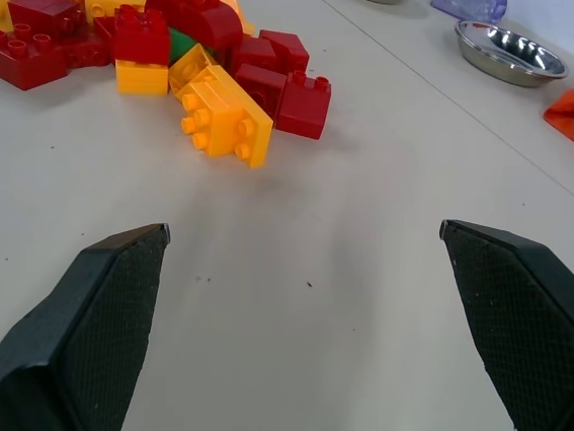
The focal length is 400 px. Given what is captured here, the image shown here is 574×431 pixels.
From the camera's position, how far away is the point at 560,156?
34.9 centimetres

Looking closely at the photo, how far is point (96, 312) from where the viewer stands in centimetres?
6.5

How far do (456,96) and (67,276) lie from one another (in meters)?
0.40

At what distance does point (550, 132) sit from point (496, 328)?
387mm

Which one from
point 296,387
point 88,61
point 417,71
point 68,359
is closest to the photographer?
point 68,359

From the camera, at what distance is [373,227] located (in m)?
0.22

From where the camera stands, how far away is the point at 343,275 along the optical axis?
19.0 centimetres

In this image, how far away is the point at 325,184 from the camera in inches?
9.27

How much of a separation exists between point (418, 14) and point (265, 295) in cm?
53.6

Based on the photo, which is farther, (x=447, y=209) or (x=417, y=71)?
(x=417, y=71)

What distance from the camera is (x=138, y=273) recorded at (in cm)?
8.3

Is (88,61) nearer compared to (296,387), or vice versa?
(296,387)

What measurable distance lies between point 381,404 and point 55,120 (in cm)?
21.7

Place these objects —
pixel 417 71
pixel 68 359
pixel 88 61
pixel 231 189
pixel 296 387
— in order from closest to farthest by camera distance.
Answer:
pixel 68 359 → pixel 296 387 → pixel 231 189 → pixel 88 61 → pixel 417 71

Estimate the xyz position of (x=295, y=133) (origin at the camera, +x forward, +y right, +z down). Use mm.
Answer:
(264, 6, -54)

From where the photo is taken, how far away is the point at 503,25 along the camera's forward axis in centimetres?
64.4

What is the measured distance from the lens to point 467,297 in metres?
0.09

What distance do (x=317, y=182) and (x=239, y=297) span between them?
0.09m

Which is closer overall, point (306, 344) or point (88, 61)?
point (306, 344)

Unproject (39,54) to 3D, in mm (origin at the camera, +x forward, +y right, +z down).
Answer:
(225, -140, -91)

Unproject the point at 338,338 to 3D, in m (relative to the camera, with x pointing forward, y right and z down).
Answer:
(0.166, 0.022, 0.051)

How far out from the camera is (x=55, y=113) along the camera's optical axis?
223 mm
